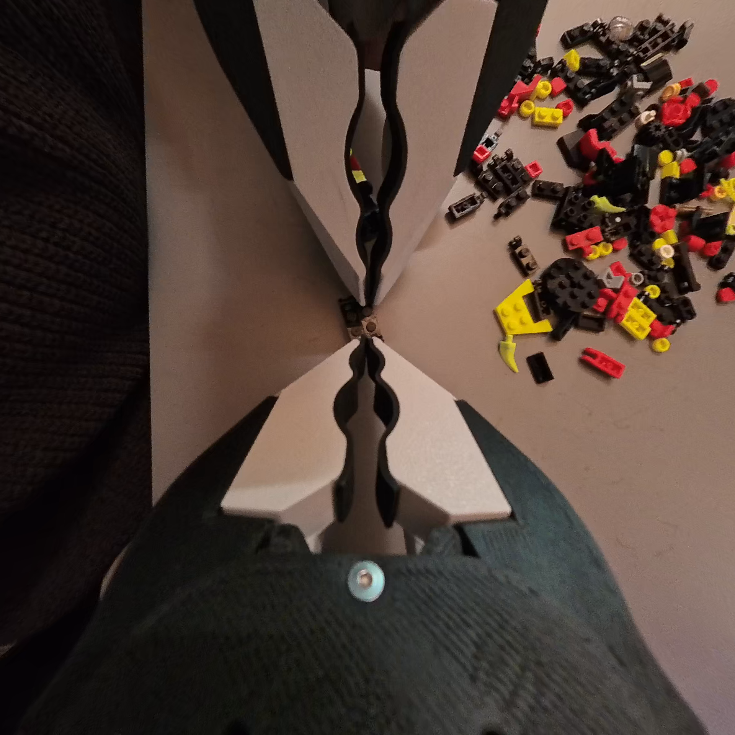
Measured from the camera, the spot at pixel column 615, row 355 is 175 mm away.
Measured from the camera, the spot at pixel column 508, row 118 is 177 mm away.
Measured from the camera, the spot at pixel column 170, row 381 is 155 mm away.
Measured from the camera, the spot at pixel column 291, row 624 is 45 mm away.
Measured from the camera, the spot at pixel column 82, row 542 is 149 mm away.
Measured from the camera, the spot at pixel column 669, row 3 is 189 mm away.
